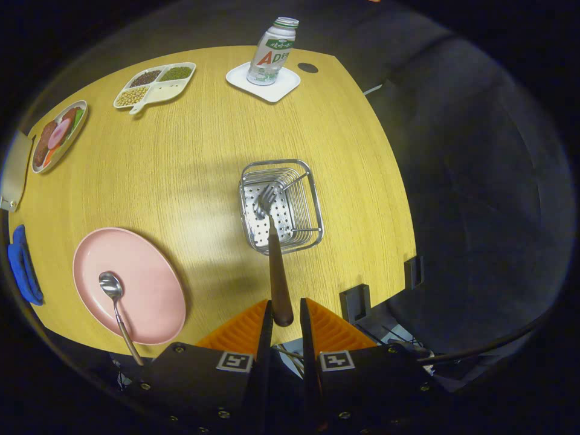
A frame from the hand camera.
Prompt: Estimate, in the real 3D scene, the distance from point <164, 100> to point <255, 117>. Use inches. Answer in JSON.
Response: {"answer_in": 7.4}

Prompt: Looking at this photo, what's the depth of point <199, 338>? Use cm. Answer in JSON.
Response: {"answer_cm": 22.9}

